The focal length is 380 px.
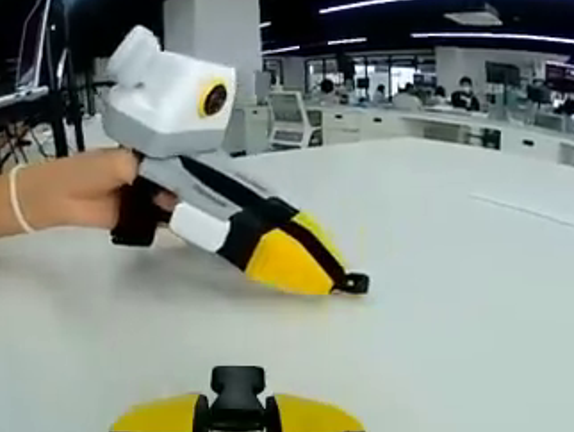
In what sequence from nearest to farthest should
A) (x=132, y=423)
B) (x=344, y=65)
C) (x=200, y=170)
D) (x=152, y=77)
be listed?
1. (x=132, y=423)
2. (x=152, y=77)
3. (x=200, y=170)
4. (x=344, y=65)

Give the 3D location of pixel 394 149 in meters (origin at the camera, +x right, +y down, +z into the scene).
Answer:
(0.262, -0.162, 0.873)

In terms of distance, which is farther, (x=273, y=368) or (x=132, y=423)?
(x=273, y=368)

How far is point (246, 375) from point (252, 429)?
23 mm

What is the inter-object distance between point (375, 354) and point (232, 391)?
8.6 cm

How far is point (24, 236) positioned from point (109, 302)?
0.218m

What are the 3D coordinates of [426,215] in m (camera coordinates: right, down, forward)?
(0.153, -0.002, 0.391)

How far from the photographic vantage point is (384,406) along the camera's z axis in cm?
14.5

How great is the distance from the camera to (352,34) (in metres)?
5.432

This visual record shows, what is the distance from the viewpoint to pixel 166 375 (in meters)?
0.163

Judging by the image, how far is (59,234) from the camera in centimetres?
35.1

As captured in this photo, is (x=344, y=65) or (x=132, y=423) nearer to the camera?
(x=132, y=423)

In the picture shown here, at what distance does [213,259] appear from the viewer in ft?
0.957

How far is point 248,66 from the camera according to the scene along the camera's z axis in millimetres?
5067

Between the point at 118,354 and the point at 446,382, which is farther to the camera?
the point at 118,354

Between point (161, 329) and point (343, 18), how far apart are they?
6126 millimetres

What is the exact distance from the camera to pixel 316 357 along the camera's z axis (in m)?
0.179

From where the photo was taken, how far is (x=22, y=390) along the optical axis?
0.138 meters

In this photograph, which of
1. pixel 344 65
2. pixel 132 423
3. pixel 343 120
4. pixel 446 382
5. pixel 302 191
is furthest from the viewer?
pixel 344 65

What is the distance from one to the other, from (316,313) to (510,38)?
685.0 centimetres

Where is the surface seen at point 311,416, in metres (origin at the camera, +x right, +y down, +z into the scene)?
(0.008, 0.055, 0.093)

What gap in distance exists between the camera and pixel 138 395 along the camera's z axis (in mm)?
148

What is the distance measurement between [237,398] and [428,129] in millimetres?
2946
